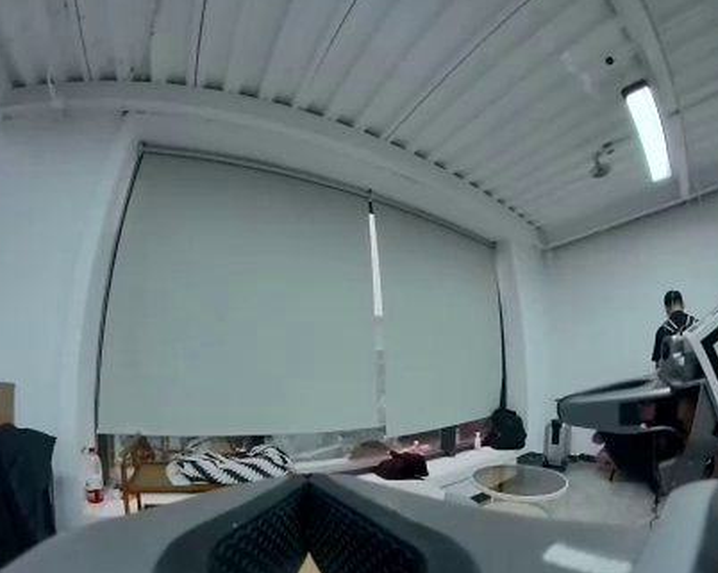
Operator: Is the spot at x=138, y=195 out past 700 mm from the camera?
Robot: Yes.
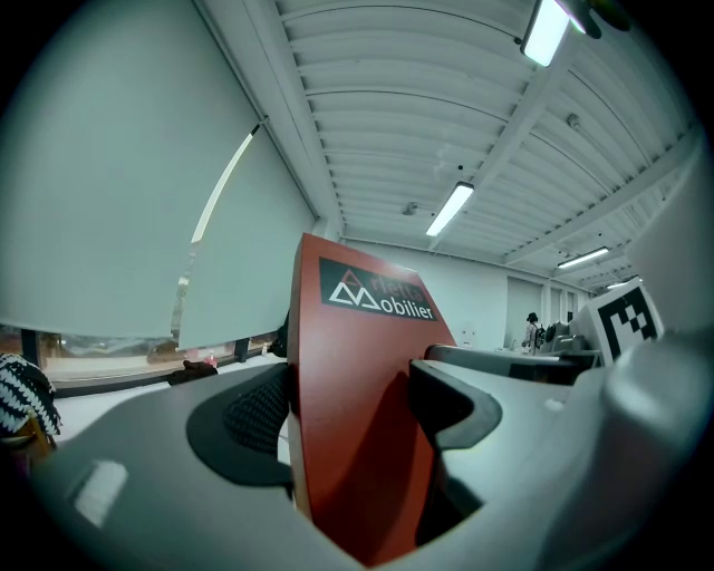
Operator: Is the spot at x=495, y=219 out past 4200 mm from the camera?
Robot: No.
